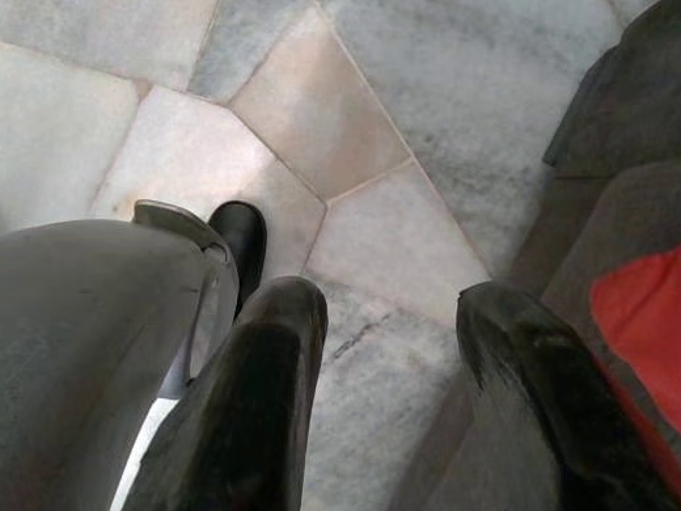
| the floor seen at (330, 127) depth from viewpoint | 59.8 cm |
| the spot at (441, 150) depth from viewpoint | 61.0 cm |
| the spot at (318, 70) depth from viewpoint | 58.8 cm |
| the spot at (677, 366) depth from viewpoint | 20.5 cm |
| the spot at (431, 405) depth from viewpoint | 65.5 cm |
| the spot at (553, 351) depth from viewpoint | 7.0 cm |
